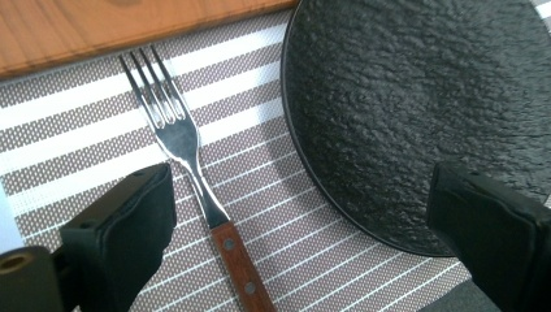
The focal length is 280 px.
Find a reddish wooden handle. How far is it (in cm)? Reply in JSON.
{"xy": [247, 284], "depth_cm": 15.5}
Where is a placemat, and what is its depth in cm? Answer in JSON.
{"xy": [79, 141], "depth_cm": 15.5}
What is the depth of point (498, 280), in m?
0.068
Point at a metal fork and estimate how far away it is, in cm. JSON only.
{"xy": [161, 102], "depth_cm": 16.6}
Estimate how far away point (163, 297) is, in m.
0.157
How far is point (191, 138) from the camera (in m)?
0.166
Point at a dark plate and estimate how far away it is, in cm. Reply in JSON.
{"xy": [416, 77], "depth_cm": 19.2}
